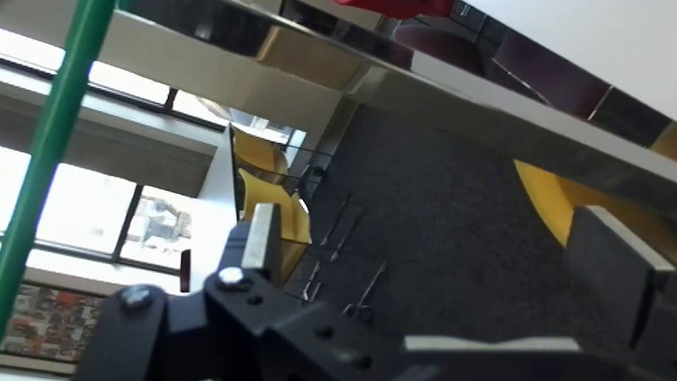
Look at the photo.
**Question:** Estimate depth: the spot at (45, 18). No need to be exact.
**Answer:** Roughly 120 in from the viewpoint.

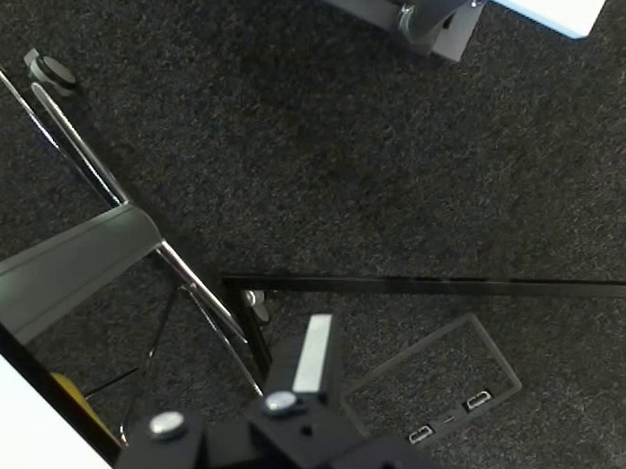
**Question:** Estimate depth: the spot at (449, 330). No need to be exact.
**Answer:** Roughly 50 in from the viewpoint.

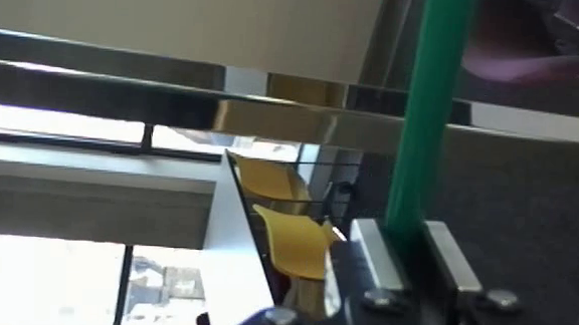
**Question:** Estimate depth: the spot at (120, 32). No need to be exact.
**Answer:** Roughly 136 in from the viewpoint.

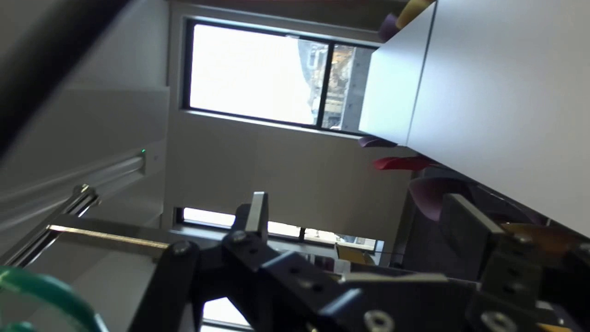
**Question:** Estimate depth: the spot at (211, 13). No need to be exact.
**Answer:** Roughly 130 in from the viewpoint.

